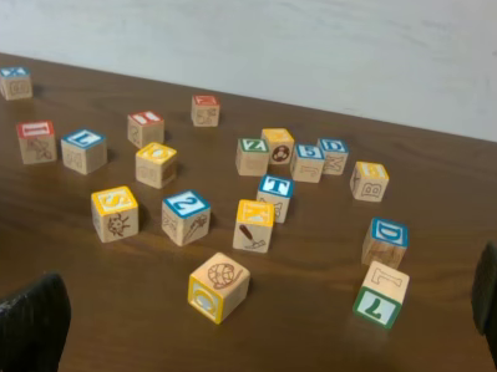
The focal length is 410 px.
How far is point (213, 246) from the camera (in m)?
0.339
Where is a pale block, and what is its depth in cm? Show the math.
Pixel: (186, 207)
Endpoints: (186, 190), (186, 244)
Span in the image = 244 - 190 = 54 px
Physical span ≈ 4.4 cm
Distance from the camera = focal length * physical span / span in the image = 410 * 4.4 / 54 = 33.4 cm
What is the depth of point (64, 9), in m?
0.570
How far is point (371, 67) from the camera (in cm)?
58.7
